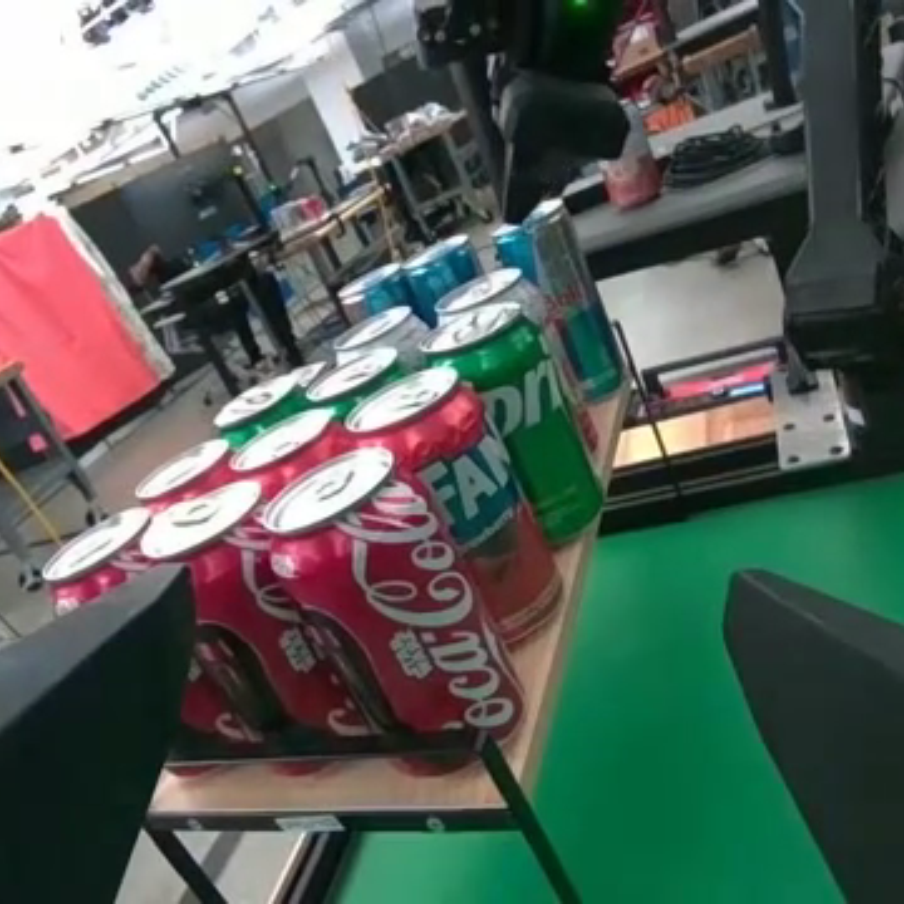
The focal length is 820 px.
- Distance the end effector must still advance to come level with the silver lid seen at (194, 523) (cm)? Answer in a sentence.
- Only counting the approach direction, the silver lid seen at (194, 523) is forward of the fingertip plane by 20.2 centimeters.
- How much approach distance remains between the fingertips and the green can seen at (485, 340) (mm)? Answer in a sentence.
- Along the tool axis, the green can seen at (485, 340) sits beyond the tool tip by 285 millimeters.
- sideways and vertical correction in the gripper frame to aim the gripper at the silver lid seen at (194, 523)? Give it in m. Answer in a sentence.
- The alignment correction needed for the silver lid seen at (194, 523) in the end effector's frame is 0.089 meters to the left and 0.081 meters down.
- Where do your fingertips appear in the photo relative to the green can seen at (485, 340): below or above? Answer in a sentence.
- The fingertips appear below the green can seen at (485, 340) in the photo.
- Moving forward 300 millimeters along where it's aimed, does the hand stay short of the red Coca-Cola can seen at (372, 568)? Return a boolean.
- false
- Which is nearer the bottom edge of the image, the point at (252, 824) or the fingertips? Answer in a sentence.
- The point at (252, 824) is closer to the bottom edge than the fingertips.
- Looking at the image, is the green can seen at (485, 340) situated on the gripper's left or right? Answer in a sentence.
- To line up with the green can seen at (485, 340), the gripper must shift right.
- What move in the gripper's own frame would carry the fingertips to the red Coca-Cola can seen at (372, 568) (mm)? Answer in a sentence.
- Measured from the fingertips in the gripper's own frame, the red Coca-Cola can seen at (372, 568) lies 16 millimeters to the left, 75 millimeters down and 152 millimeters forward.
